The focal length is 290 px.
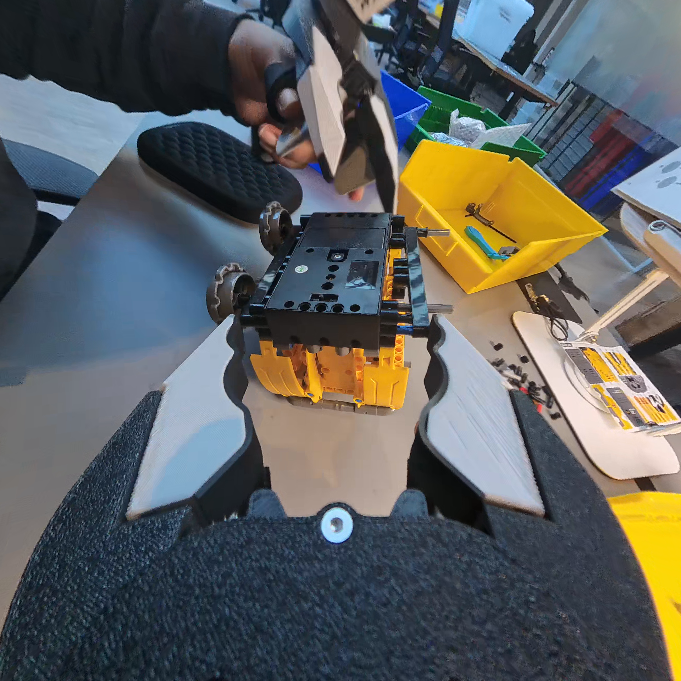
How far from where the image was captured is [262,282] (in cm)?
15.6

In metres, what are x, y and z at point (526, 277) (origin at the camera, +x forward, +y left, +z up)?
(0.494, -0.321, 0.109)

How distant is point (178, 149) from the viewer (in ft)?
1.062

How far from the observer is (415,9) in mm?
3226

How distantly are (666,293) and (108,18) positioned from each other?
461.9 cm

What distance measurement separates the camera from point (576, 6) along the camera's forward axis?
398.9 centimetres

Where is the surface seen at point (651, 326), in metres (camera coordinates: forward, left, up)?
(1.916, -2.085, 0.096)

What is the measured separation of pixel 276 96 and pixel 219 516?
26.1cm

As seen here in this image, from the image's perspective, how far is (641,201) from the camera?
1.039 ft

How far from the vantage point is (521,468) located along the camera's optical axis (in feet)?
0.215

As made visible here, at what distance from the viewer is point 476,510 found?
0.202ft

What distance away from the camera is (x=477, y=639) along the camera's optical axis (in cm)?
4.0

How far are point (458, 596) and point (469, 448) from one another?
0.105 ft

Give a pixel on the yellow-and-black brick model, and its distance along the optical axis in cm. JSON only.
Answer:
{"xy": [331, 280], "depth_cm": 14.9}

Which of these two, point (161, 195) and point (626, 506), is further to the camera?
point (161, 195)

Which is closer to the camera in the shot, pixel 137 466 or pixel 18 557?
pixel 137 466

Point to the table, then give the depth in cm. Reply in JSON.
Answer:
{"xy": [110, 294], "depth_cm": 22.5}

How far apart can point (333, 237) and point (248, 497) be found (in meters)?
0.150

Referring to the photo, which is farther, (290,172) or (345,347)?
(290,172)
